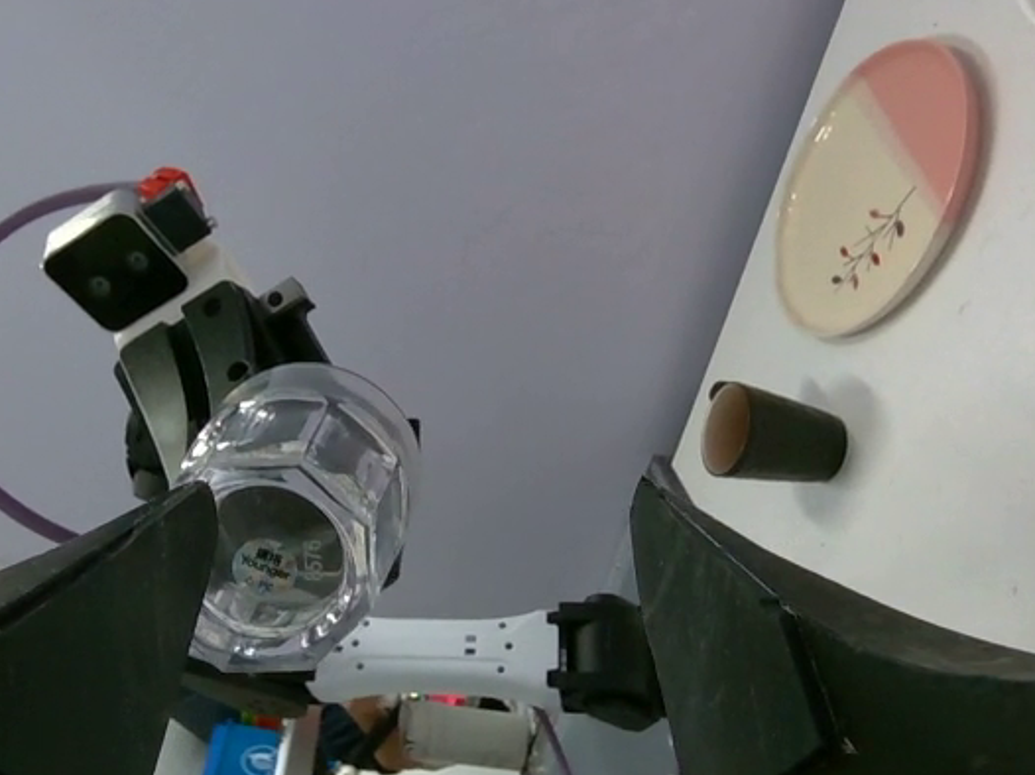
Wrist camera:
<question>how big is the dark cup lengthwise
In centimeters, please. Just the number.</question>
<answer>9.4</answer>
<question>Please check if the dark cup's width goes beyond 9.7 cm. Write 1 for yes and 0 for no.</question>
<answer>0</answer>
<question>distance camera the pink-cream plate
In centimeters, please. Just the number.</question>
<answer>53.4</answer>
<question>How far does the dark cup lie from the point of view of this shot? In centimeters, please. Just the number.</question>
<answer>51.6</answer>
